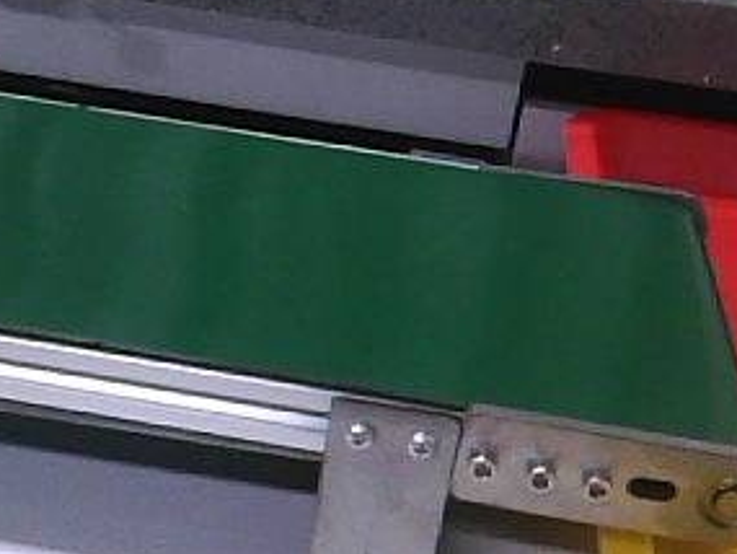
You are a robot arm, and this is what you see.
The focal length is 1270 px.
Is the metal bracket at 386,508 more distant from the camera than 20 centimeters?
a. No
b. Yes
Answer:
b
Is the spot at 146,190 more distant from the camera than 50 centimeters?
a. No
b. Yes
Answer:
a
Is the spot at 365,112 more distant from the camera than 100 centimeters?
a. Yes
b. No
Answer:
b
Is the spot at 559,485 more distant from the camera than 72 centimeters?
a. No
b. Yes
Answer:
a
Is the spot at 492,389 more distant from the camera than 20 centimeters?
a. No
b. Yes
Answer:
b
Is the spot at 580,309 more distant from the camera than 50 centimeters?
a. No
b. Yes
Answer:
a
